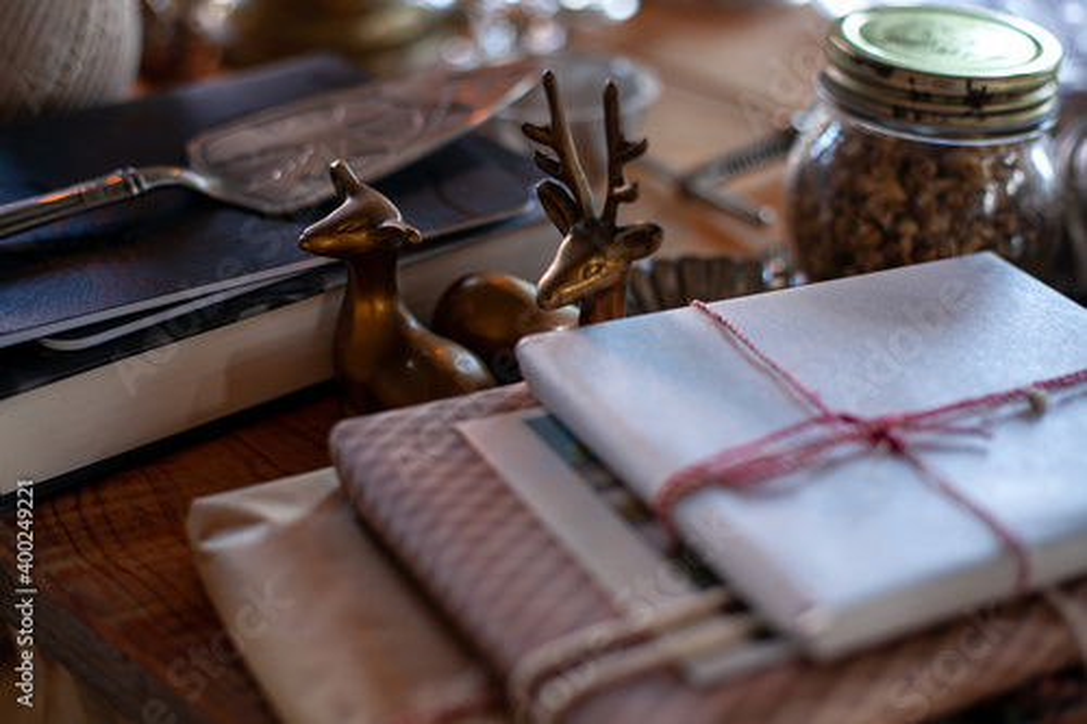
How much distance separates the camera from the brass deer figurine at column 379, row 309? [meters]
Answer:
It's about 0.590 m away.
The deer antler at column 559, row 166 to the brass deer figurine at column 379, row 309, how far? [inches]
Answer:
Somewhere around 3.1 in.
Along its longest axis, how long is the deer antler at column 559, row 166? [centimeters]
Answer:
It's 5.3 cm long.
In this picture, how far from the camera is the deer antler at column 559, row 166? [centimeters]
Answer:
I'd estimate 58.4 cm.
